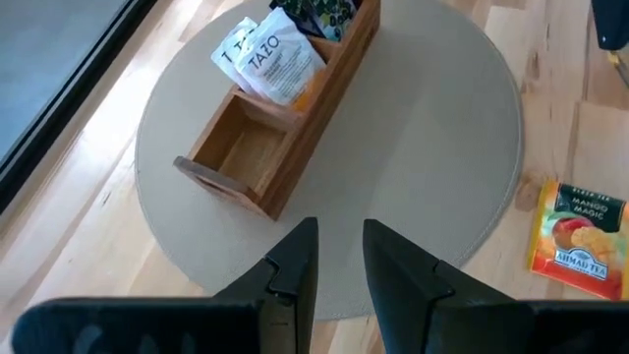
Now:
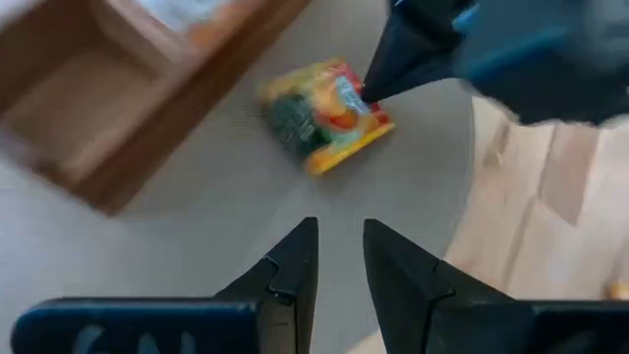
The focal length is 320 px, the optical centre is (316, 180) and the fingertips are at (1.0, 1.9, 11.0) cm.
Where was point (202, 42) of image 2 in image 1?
[304, 106]
